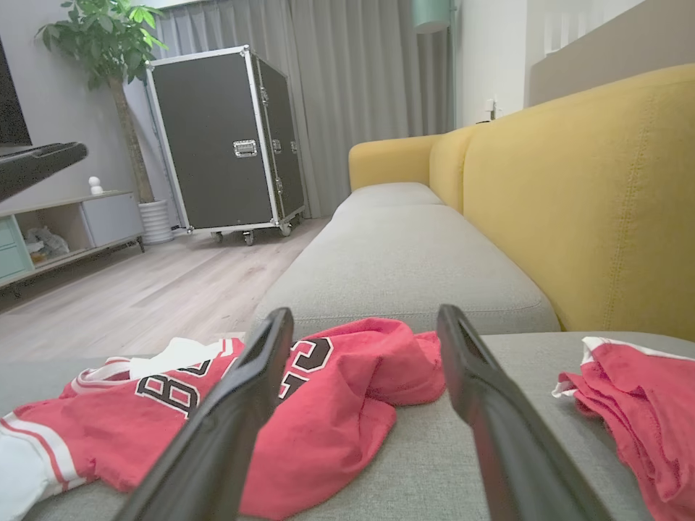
**Give me the range from the camera to point (323,297). Give it in meters. Tell me briefly.**
Looks like 0.65 m.

**In terms of depth, which comes first from the camera: point (37,40) or point (573,63)? Tell me briefly.**
Point (573,63), it seems.

**Distance of point (56,130) from the lens, in meters? Tell me briefly.**
Roughly 2.58 m from the viewpoint.

